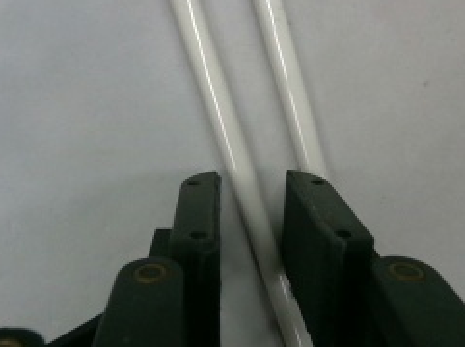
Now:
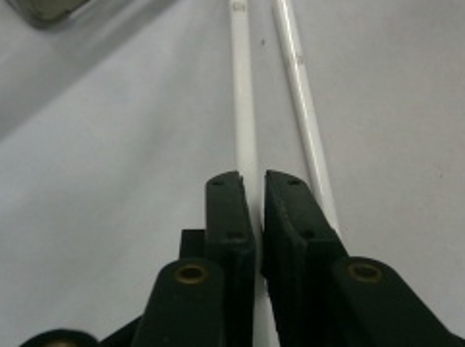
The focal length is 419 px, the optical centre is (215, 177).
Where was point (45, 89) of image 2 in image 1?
out of view
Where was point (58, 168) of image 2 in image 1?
[86, 18]
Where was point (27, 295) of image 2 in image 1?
[52, 194]
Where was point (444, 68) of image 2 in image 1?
out of view
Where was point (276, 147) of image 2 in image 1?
out of view
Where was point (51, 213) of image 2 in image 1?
[78, 82]
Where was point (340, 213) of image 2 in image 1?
out of view
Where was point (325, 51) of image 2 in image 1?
out of view
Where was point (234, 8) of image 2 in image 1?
out of view
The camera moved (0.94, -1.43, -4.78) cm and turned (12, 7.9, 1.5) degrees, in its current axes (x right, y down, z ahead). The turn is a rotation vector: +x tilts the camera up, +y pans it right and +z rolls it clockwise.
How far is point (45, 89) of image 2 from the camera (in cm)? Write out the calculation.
In image 1: out of view, so can't triangulate
Depth: about 16.3 cm
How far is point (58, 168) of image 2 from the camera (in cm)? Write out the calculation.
In image 1: (86, 18)
Lens distortion: small
With the camera's turn undone = (86, 18) rotated by (-12, -7.9, -1.5) degrees = (26, 111)
Disparity in y = 111 - 168 = -57 px
Pixels from centre = 111 - 177 = -66 px
Depth = (focal length * move down - pixels from centre * move ahead) / disparity = (419 * (-1.43) - (-66) * (-4.78)) / (-57) = (-599.17 - 315.48) / (-57) = -914.65 / (-57) = 16.0 cm
